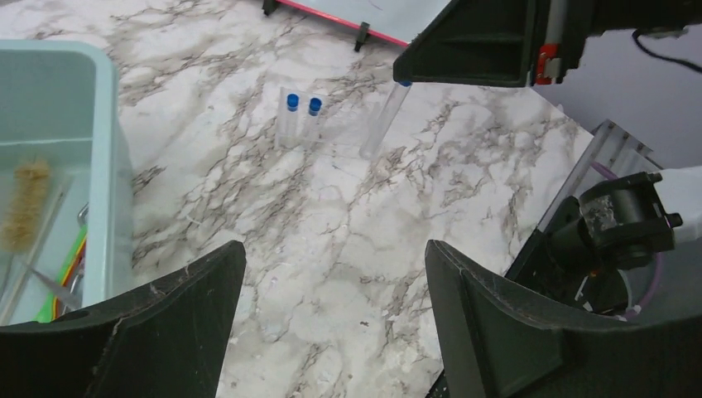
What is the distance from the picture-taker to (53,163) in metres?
0.364

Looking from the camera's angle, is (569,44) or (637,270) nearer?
(569,44)

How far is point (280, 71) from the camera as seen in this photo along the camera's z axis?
20.27 inches

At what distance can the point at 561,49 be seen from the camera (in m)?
0.172

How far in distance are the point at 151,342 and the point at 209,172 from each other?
0.369 m

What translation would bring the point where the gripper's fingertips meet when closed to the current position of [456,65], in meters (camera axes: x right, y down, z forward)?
(0.068, -0.100, 0.063)

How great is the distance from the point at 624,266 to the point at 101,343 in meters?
0.460

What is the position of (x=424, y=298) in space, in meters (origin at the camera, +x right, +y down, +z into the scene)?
(0.079, 0.109, 0.407)

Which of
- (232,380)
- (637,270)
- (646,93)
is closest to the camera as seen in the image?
(232,380)

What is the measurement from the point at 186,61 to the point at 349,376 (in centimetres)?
44.7

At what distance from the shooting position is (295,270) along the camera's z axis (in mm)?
388

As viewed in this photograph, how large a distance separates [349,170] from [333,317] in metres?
0.185

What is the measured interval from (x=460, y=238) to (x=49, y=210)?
45.2 cm

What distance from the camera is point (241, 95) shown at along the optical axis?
479 mm

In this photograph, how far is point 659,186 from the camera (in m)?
0.351

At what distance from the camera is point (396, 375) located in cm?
36.3

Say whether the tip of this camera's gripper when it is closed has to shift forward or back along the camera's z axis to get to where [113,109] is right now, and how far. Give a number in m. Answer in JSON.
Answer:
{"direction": "forward", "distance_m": 0.120}

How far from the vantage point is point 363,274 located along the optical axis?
15.91 inches

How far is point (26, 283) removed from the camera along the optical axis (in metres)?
0.321

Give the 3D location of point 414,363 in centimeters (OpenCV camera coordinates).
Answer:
(6.2, 16.7, 37.2)

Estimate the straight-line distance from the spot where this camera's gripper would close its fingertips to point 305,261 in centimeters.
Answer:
25.5

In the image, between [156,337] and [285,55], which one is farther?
[285,55]

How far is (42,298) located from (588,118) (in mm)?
813

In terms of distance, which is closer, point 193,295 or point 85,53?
point 193,295

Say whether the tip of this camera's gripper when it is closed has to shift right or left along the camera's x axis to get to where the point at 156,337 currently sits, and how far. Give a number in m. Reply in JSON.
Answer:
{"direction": "left", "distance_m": 0.037}

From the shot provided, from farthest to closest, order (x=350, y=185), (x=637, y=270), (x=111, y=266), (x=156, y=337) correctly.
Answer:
(x=637, y=270)
(x=350, y=185)
(x=111, y=266)
(x=156, y=337)

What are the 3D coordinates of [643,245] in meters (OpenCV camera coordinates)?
(0.287, 0.042, 0.352)
